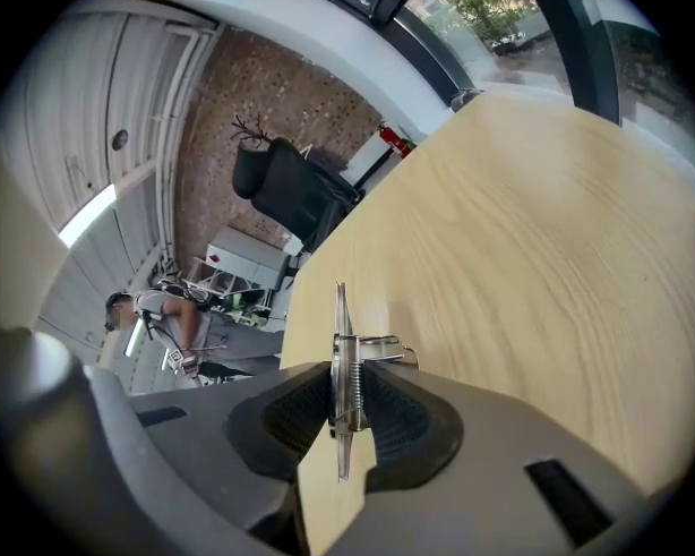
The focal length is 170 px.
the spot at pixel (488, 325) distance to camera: 10 centimeters
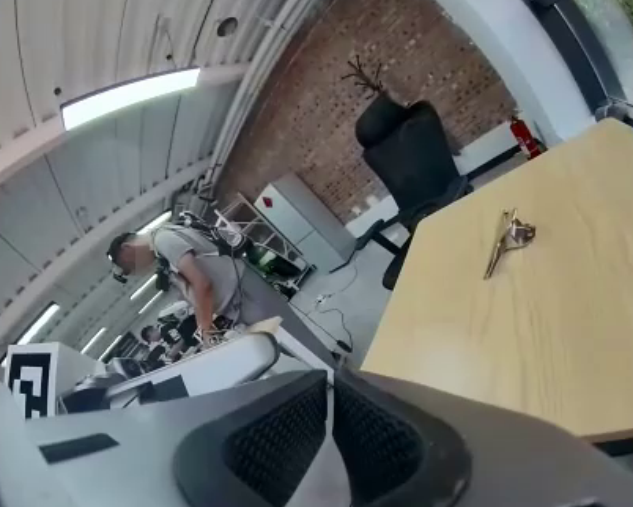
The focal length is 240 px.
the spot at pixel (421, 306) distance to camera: 44 centimeters
